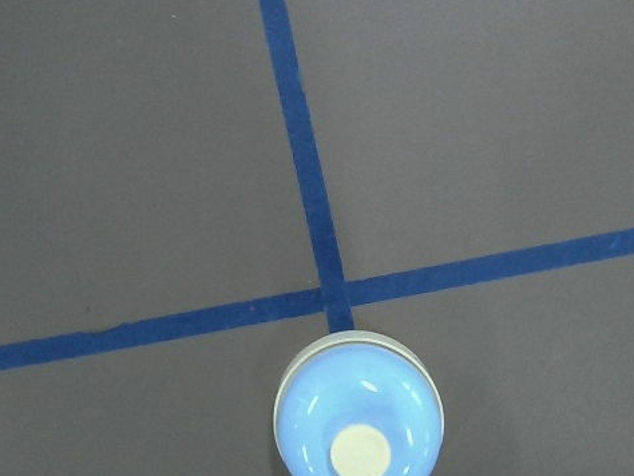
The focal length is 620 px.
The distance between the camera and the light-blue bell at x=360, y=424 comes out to 20 centimetres.
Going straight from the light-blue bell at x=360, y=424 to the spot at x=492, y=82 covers 14 centimetres.
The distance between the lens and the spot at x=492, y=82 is 24 centimetres.
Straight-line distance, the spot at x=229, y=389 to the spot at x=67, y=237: 9 centimetres.
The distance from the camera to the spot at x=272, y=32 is 24 centimetres.
